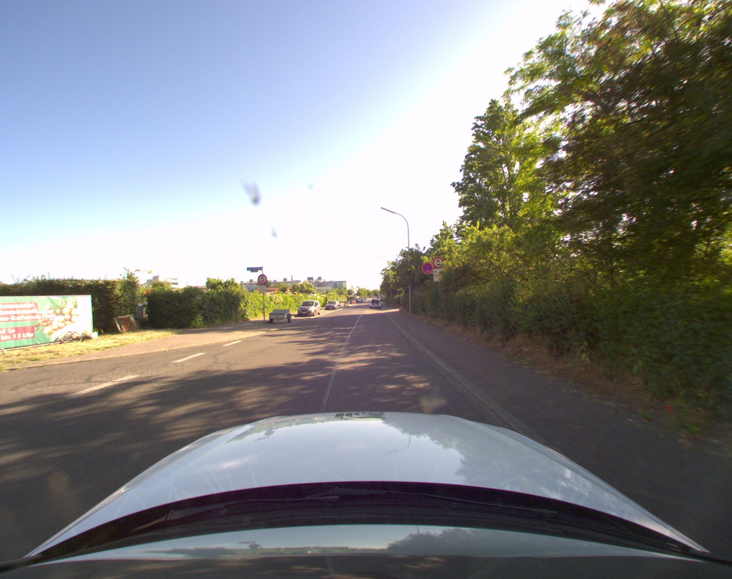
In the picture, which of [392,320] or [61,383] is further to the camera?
[392,320]

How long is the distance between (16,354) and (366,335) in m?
11.2

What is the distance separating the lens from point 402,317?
68.8ft

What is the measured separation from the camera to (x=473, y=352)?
7806mm

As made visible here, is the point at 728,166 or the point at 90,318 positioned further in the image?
the point at 90,318

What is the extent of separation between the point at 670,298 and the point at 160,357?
36.0 feet

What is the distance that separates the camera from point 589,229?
15.2 feet

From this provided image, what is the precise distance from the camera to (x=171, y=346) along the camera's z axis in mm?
10894

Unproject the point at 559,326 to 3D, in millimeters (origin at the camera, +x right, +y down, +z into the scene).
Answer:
(3783, 734, 6086)

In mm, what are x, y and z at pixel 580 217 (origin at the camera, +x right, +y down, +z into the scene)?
(3316, -1100, 4866)

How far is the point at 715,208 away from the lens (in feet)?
13.5

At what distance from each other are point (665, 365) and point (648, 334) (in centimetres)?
41

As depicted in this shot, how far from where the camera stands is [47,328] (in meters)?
11.2

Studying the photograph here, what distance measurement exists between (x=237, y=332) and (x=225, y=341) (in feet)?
8.64

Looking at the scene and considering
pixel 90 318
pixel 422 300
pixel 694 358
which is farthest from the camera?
pixel 422 300

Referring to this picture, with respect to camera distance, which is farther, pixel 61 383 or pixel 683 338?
pixel 61 383

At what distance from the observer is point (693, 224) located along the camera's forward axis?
4.68m

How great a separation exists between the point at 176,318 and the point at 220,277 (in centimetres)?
2172

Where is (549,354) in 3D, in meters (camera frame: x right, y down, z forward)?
(3.72, 1.32, 6.28)

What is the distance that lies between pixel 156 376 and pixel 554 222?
809cm

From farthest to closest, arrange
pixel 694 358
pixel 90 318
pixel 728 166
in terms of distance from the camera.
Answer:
pixel 90 318
pixel 694 358
pixel 728 166

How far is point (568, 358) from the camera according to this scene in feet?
18.0

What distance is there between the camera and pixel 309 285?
184ft
